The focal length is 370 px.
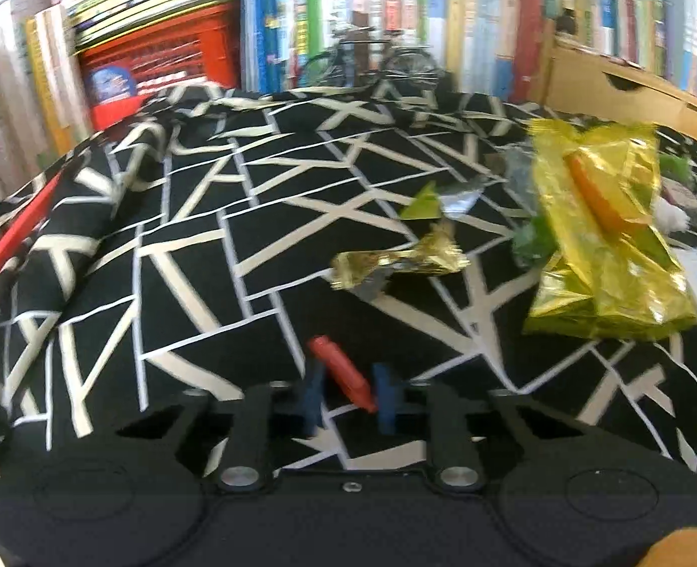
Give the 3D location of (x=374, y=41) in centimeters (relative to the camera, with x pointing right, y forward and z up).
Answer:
(3.0, 37.7, 28.5)

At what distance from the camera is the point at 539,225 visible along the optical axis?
0.619 ft

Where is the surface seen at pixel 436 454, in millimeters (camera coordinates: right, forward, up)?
(17, 66, -33)

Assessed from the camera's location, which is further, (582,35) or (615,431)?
(582,35)

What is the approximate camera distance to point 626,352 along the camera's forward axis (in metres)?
0.162

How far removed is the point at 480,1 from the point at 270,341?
444mm

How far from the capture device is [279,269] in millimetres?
216

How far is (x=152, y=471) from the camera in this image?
55 millimetres

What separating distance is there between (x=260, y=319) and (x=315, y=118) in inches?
9.22

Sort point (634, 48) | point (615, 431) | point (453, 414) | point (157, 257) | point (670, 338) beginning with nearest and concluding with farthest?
1. point (453, 414)
2. point (615, 431)
3. point (670, 338)
4. point (157, 257)
5. point (634, 48)

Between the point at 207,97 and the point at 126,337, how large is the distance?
270 millimetres

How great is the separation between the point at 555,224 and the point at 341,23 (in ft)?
1.165

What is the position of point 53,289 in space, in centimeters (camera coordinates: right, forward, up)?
(-18.8, 18.4, -0.5)

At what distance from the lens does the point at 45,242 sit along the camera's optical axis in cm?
19.1

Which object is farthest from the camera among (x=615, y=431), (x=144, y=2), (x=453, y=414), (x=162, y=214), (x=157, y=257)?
(x=144, y=2)

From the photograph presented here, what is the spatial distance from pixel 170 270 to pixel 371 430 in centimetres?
15.7

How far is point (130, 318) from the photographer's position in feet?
0.633

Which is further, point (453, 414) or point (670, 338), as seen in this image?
point (670, 338)

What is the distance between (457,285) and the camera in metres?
0.202

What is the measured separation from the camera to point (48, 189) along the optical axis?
232mm

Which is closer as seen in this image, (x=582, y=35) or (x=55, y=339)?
(x=55, y=339)

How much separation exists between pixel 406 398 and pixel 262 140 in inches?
12.02

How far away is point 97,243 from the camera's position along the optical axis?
21.9 centimetres
